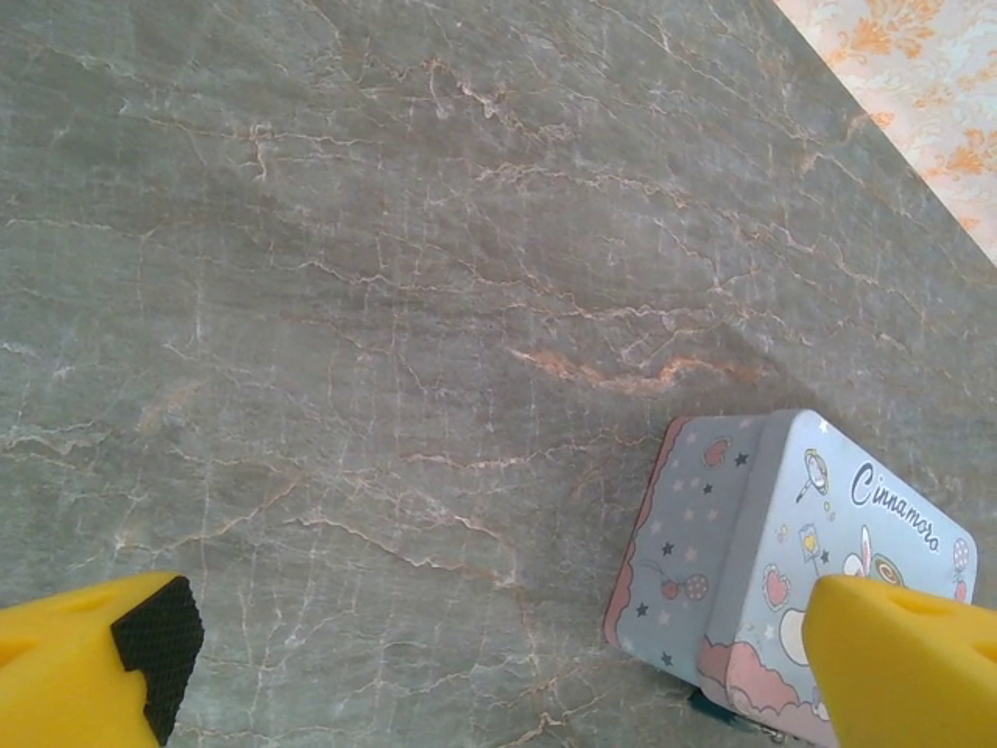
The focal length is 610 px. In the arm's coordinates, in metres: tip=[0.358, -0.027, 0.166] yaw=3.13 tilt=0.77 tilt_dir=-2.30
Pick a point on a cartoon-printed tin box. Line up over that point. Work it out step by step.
Cartoon-printed tin box: at (764, 505)
Spot straight below the gripper: (276, 507)
Error right in the image ≈ 0.179 m
Error up in the image ≈ -0.005 m
Image right, in the arm's axes = (cos(yaw), sin(yaw)) = (cos(3.13), sin(3.13)) = (-1.000, 0.012)
Image up, in the arm's axes = (-sin(yaw), cos(yaw)) = (-0.012, -1.000)
Move = error right · image right + error up · image up = 0.179 · (-1.000, 0.012) + (-0.005) · (-0.012, -1.000) = (-0.179, 0.007) m
Target = tip + move = (0.358, -0.027) + (-0.179, 0.007) = (0.179, -0.020) m
Length of the move = √((-0.179)² + 0.007²) = 0.179 m
Lined up before the move (within 0.02 m)? 0.179 ≥ 0.02, so no
